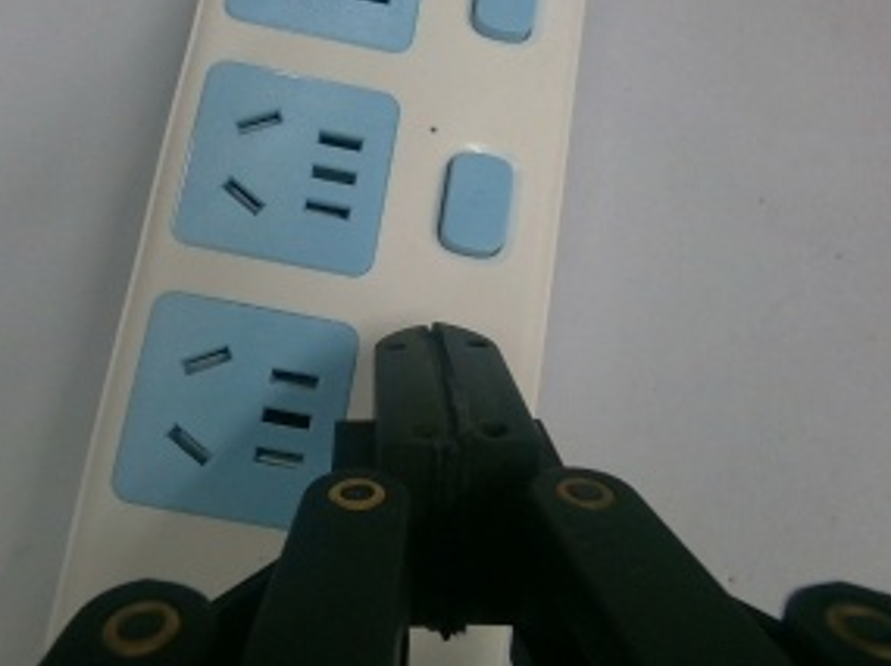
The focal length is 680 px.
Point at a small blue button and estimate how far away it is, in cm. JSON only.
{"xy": [476, 195], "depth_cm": 11.8}
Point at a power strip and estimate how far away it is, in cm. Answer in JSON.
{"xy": [357, 201], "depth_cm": 11.7}
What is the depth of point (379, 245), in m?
0.116
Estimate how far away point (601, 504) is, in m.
0.070
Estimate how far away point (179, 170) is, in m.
0.115
